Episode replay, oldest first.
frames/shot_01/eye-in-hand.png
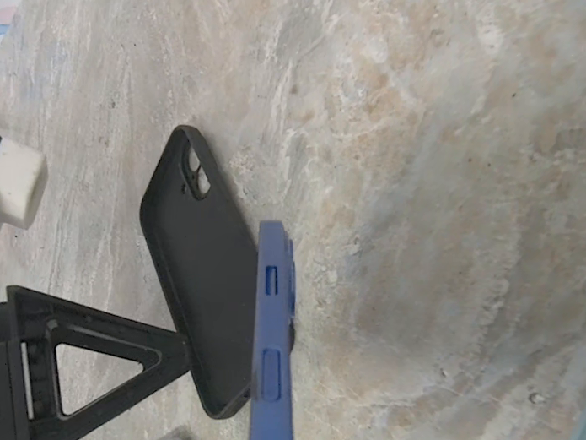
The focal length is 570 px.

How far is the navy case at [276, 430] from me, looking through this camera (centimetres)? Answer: 9.4 cm.
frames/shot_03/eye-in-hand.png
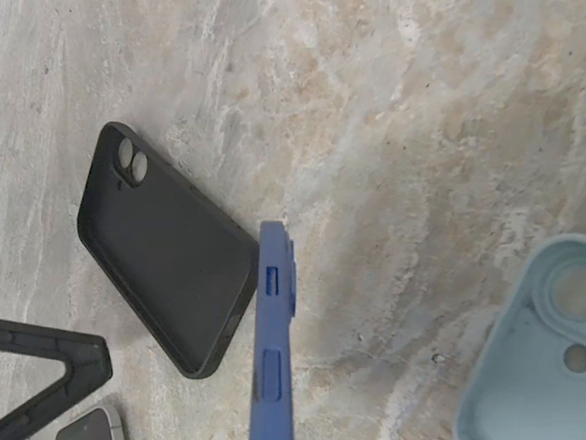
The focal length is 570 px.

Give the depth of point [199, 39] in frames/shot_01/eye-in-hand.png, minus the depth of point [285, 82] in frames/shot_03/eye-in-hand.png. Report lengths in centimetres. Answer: 8.6 cm.
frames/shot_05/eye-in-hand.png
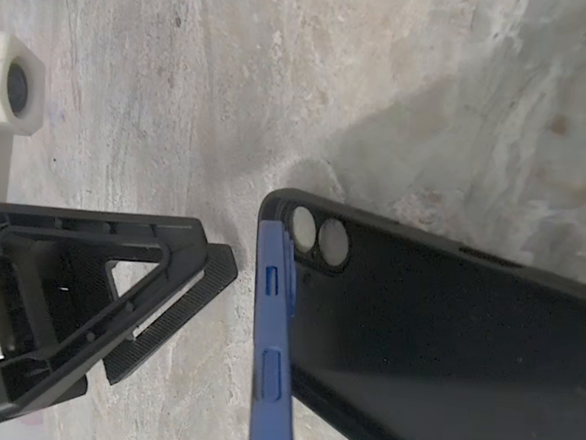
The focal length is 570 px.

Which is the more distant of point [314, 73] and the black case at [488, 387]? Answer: Point [314, 73].
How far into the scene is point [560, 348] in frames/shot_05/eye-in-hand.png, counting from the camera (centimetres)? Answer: 14.3 cm.
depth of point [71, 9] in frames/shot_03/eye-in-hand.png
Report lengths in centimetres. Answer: 41.7 cm.
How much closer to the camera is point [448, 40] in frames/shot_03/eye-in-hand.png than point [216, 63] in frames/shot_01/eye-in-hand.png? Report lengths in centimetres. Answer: 11.9 cm.
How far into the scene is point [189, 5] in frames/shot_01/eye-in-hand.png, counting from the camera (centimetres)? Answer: 37.0 cm.
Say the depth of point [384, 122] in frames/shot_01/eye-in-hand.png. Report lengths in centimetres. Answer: 24.1 cm.
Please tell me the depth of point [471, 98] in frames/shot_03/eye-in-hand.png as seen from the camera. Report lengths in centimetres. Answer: 20.9 cm.
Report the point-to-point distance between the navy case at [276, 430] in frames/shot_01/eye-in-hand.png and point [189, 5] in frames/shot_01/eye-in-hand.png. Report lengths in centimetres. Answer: 32.1 cm.
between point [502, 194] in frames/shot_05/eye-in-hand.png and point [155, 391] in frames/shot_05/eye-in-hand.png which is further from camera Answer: Point [155, 391] in frames/shot_05/eye-in-hand.png.
